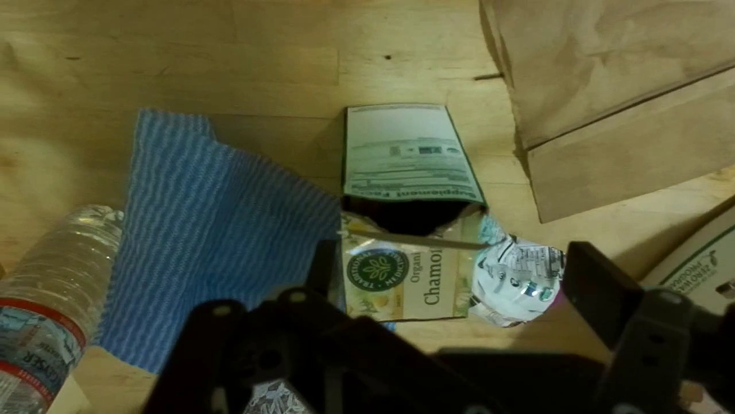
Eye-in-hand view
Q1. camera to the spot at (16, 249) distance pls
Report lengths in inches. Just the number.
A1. 13.5

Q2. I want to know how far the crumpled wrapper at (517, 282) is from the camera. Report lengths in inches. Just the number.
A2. 12.1

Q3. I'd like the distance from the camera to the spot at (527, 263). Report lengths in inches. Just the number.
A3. 12.7

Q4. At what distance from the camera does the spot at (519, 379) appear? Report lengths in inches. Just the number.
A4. 3.4

